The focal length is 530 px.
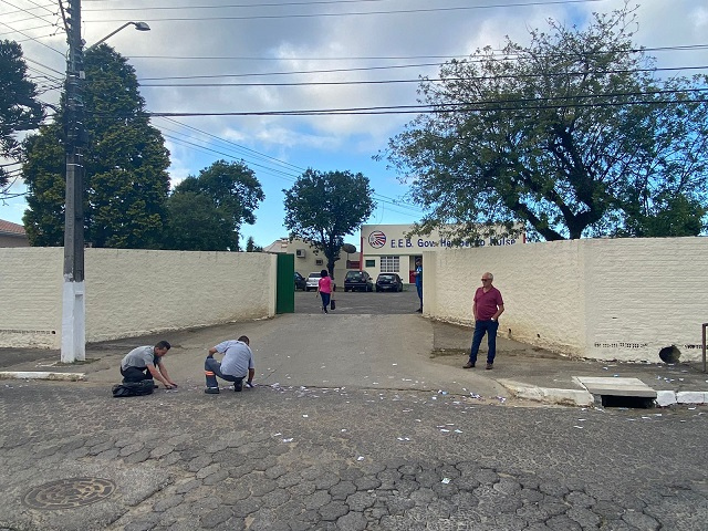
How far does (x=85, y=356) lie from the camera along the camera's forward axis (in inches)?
406

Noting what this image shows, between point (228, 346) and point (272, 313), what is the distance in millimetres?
8391

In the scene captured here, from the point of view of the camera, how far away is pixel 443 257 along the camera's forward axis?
15211 millimetres

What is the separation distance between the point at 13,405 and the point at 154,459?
338 cm

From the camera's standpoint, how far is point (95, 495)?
4.27 metres

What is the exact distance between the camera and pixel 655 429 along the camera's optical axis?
6008 mm

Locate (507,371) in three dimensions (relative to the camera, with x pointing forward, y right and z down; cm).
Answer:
(906, 264, 182)

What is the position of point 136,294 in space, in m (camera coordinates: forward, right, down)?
(12.72, -5.25, 0.71)

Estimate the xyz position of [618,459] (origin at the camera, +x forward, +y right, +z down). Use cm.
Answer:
(498, 250, 184)

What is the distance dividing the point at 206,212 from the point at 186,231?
2033 mm

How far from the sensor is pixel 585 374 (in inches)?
337

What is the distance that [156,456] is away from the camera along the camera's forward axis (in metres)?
5.10

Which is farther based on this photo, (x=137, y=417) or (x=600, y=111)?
(x=600, y=111)

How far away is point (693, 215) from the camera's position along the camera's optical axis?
12.9 meters

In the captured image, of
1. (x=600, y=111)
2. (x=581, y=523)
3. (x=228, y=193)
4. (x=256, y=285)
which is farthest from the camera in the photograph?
(x=228, y=193)

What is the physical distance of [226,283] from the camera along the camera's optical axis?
1480 cm

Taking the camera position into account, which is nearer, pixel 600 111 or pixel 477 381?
pixel 477 381

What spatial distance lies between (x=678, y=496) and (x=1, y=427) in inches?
270

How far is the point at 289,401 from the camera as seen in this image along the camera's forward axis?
720 cm

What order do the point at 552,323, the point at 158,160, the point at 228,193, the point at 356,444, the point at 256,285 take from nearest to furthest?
the point at 356,444 → the point at 552,323 → the point at 256,285 → the point at 158,160 → the point at 228,193

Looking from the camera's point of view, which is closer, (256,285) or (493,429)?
(493,429)

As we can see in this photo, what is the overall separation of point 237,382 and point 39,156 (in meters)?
24.9

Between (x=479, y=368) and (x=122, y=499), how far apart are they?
258 inches
